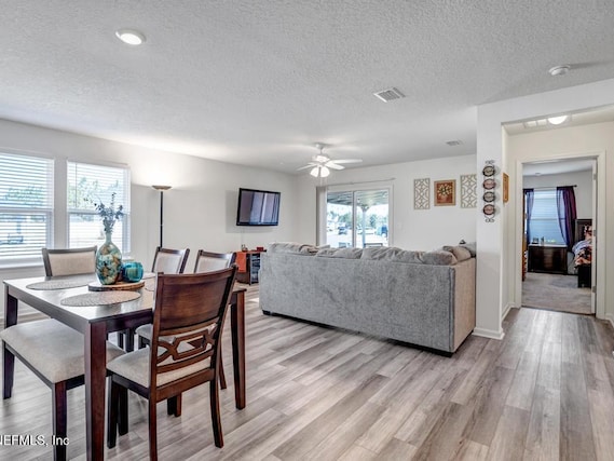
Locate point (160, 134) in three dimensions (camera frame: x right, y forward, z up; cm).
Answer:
(-207, 467, 135)

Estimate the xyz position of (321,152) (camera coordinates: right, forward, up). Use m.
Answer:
(0.23, 5.83, 1.34)

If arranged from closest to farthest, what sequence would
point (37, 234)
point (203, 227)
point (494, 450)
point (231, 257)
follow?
point (494, 450)
point (231, 257)
point (37, 234)
point (203, 227)

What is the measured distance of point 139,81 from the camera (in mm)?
2945

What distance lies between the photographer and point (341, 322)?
143 inches

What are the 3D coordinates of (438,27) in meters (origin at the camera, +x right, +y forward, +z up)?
(0.84, 2.20, 1.30)

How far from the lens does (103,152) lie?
15.9 ft

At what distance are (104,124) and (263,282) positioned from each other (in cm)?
284

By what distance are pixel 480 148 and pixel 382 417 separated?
289 centimetres

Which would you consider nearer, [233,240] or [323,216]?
[233,240]

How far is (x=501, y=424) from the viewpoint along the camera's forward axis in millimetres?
2025

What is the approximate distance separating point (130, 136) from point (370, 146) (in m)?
3.65

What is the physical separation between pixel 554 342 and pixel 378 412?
8.00 feet

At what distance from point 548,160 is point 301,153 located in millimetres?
3621

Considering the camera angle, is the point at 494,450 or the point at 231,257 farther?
the point at 231,257

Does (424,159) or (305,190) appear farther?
(305,190)

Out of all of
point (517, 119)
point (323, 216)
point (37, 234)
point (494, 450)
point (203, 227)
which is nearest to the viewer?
point (494, 450)

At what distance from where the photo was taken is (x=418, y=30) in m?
2.23

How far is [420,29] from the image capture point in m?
2.22

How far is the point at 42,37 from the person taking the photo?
2.22m

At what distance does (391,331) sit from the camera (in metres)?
3.31

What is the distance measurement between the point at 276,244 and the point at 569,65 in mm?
3225

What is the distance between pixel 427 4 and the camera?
6.47 ft
